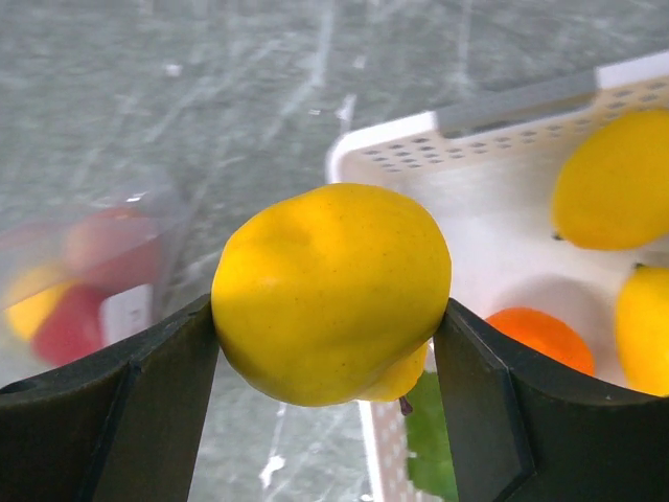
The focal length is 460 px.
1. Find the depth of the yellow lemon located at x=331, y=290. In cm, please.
11.6 cm.
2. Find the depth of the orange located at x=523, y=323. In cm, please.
25.5 cm.
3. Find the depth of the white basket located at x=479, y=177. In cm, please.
31.4 cm.
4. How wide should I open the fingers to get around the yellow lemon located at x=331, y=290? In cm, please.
6.7 cm.
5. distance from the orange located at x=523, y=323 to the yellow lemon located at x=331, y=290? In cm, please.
17.6 cm.
